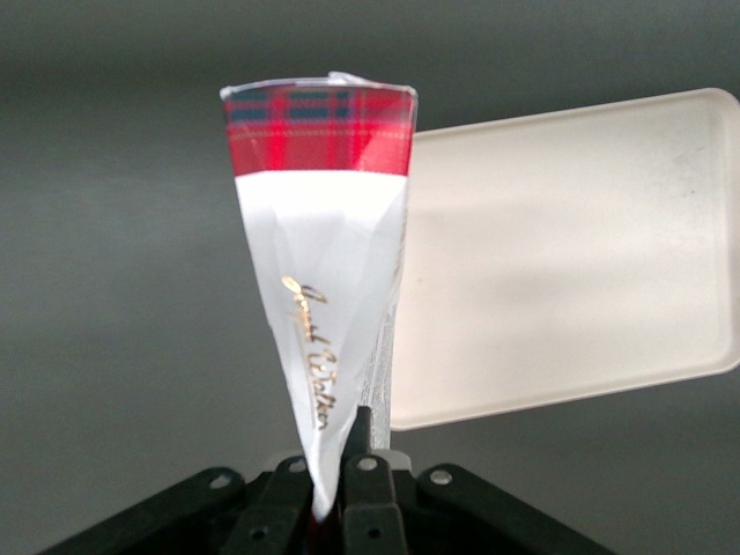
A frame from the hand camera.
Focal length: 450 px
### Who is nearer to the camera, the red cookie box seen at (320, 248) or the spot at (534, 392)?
The red cookie box seen at (320, 248)

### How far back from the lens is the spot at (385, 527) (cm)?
8.6 centimeters

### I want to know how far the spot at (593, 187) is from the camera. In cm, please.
40.4 centimeters

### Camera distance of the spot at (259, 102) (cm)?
8.9 centimeters

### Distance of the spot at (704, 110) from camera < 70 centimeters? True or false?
True

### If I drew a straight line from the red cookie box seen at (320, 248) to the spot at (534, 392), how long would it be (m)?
0.393 meters

